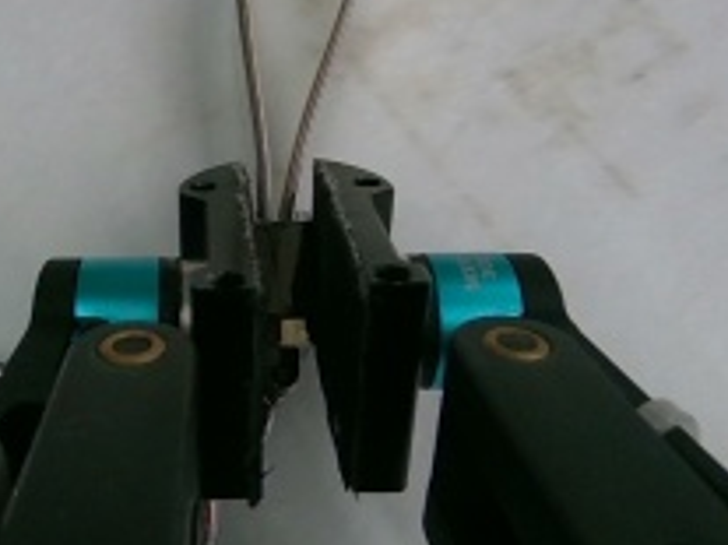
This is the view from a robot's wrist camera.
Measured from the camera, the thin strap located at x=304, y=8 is 12.9 centimeters away.
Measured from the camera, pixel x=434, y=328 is 8.6 centimeters away.
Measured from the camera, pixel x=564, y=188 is 12.6 centimeters away.
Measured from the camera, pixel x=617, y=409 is 7.0 centimeters away.
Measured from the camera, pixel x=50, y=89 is 11.5 centimeters away.
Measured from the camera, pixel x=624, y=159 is 13.0 centimeters away.
